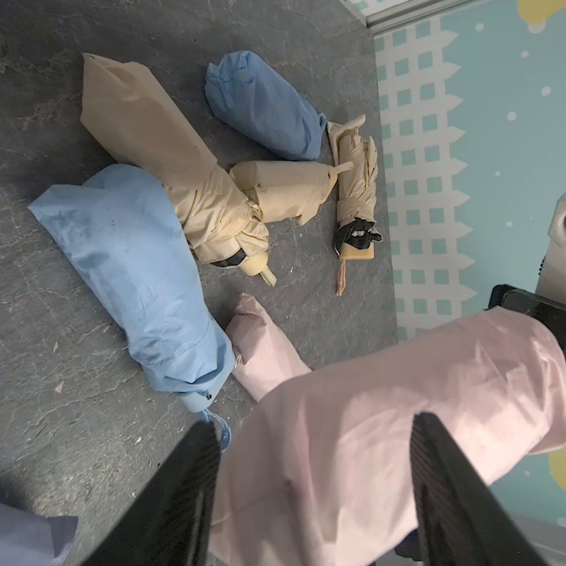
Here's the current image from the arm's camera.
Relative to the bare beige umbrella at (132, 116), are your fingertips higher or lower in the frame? lower
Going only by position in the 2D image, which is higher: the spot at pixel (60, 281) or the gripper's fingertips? the spot at pixel (60, 281)
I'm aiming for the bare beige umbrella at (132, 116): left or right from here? left
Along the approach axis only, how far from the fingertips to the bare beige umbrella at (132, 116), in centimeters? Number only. 18
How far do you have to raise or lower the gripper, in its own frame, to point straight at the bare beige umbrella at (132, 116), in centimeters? up by 4
